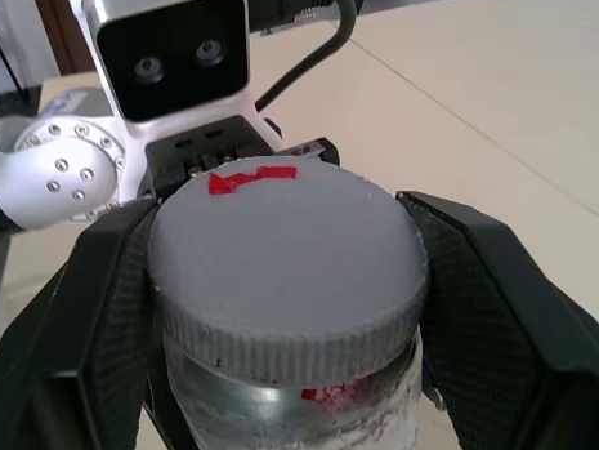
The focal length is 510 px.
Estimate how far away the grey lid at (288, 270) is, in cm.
7.9
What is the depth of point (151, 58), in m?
0.14
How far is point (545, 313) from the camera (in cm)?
6.2
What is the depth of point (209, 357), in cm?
7.3
